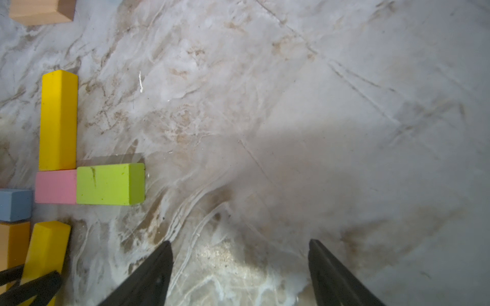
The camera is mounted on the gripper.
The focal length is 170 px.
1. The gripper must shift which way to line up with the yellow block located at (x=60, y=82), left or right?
left
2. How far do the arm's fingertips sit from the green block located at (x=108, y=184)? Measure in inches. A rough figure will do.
about 5 inches
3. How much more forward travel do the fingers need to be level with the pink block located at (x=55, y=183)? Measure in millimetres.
about 63 millimetres
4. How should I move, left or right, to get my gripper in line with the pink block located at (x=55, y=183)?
left
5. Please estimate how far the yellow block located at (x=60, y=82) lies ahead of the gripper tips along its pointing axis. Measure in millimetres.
about 109 millimetres
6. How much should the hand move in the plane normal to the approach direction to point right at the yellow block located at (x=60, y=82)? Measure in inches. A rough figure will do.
left: 7 inches / up: 3 inches
